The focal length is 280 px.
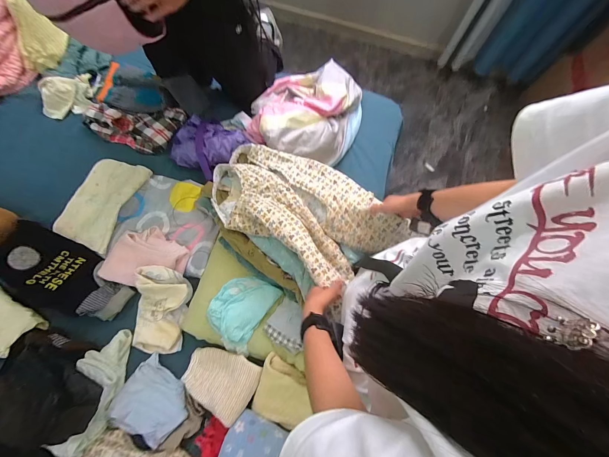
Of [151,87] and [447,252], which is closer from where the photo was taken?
[447,252]

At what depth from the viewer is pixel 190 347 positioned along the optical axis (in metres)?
0.770

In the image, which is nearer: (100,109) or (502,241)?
(502,241)

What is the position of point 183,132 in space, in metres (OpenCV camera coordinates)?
(-0.405, -0.324, 0.935)

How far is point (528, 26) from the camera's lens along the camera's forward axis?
1.493 metres

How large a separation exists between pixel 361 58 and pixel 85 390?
6.998 feet

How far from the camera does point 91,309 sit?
755 mm

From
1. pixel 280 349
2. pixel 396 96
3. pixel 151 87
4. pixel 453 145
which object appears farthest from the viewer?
pixel 396 96

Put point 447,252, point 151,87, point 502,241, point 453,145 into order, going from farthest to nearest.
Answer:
point 453,145 → point 151,87 → point 447,252 → point 502,241

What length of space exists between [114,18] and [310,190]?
0.545m

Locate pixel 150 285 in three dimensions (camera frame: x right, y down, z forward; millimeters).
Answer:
(-427, 158, 771)

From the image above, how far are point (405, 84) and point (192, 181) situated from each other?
5.138 feet

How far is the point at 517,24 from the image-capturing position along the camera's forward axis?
1512 millimetres

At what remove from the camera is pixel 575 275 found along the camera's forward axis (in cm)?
16.2

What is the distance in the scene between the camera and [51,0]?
0.525 m

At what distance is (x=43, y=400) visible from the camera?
622 millimetres

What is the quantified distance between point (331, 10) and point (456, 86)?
920 millimetres

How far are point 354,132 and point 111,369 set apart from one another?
1.035m

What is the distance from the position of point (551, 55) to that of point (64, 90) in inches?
91.83

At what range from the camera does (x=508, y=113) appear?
1.675 metres

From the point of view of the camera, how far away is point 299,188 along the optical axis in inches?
29.85

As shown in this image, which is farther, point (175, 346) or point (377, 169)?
point (377, 169)

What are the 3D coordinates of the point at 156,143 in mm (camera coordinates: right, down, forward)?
(-500, -288, 940)
